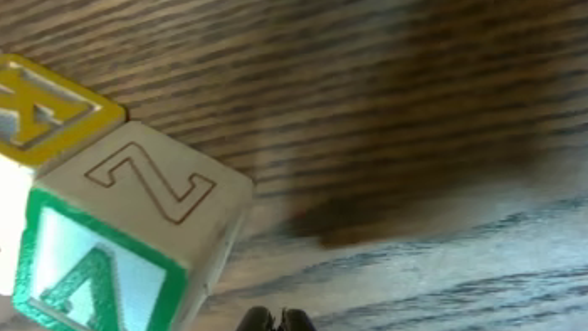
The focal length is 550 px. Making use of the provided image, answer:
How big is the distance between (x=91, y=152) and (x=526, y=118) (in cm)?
7.6

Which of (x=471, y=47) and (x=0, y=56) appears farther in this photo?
(x=0, y=56)

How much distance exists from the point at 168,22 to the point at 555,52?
67 mm

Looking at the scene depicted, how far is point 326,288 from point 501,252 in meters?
0.036

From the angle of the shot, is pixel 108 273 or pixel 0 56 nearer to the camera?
pixel 108 273

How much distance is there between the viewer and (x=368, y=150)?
0.333 feet

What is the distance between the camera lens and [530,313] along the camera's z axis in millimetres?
106

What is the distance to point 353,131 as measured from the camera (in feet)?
0.331

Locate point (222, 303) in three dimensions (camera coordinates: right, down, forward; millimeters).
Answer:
(-17, 32, 127)

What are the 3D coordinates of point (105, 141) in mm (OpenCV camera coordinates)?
(-36, -5, 102)

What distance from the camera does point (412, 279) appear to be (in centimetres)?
11.1

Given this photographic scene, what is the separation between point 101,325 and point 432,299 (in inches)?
2.49

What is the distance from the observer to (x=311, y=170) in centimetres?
10.6

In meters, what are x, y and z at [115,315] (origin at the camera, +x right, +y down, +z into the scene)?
(-0.030, 0.025, 0.093)

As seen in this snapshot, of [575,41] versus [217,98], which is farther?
[217,98]

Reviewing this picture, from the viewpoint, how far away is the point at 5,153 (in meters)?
0.087

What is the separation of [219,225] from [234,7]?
0.039 meters

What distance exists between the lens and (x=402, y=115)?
97 millimetres

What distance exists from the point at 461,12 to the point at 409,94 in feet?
0.053

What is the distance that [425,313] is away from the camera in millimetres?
113

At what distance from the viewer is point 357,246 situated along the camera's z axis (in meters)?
0.111
